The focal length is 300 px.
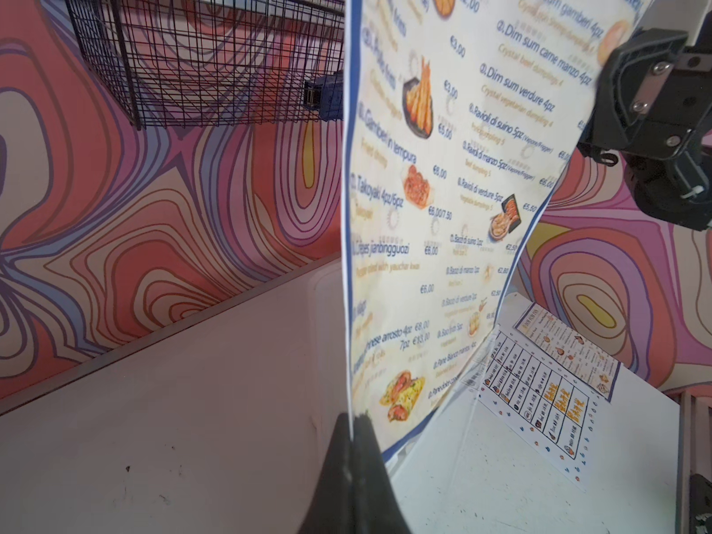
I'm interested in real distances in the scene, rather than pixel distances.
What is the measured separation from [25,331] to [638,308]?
1093 mm

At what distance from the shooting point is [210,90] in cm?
38.7

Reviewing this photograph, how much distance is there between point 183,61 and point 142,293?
1.070 feet

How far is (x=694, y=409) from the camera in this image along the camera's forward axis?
63.3 centimetres

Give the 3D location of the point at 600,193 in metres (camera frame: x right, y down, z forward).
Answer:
(0.525, -0.148, 0.651)

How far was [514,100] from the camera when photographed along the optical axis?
0.15m

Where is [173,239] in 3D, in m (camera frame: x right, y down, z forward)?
(-0.288, -0.040, 0.461)

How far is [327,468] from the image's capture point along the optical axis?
7.2 centimetres

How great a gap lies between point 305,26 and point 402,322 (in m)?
0.46

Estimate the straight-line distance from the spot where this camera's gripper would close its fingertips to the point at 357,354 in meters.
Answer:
0.02

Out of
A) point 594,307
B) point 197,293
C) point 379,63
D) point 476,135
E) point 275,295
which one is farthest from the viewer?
point 594,307

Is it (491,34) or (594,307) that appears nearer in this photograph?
(491,34)

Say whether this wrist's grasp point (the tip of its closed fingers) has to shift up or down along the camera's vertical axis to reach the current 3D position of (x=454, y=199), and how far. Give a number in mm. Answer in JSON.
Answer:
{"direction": "up", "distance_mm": 80}

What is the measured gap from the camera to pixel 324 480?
0.225ft

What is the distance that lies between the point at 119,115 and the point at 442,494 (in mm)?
609

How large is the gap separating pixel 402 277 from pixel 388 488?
7.8 cm

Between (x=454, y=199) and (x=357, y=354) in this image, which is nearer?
(x=357, y=354)

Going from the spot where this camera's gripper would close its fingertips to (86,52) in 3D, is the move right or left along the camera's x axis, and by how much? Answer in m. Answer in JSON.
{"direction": "left", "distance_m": 0.234}

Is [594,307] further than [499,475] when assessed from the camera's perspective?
Yes

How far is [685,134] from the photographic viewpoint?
20.6 cm

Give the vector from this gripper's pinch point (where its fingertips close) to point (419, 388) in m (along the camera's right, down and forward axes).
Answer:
(0.037, 0.013, 0.069)

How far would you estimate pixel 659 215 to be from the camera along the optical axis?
0.965ft

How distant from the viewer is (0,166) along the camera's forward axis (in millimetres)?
289

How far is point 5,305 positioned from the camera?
351 millimetres

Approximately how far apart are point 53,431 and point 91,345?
0.12 meters

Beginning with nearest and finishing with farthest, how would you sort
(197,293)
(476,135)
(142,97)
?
(476,135) < (142,97) < (197,293)

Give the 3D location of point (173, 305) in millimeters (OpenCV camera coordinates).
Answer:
(-325, 65, 522)
